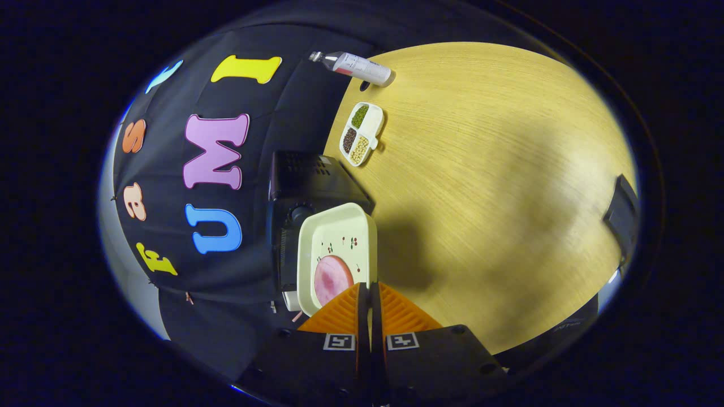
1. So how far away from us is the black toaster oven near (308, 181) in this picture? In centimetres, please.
Approximately 31.3 cm.
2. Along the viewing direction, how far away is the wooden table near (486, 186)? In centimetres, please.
18.4 cm or so.
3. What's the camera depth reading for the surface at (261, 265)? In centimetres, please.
Roughly 93.5 cm from the viewpoint.
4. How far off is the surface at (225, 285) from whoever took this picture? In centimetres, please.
It's 78.6 cm away.
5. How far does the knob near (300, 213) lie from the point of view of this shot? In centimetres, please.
Its depth is about 27.1 cm.
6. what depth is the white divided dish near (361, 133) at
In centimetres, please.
It's roughly 38.4 cm from the lens.
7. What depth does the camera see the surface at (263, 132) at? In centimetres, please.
59.7 cm.
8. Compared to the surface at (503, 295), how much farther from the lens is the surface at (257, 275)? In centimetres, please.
by 77.2 cm
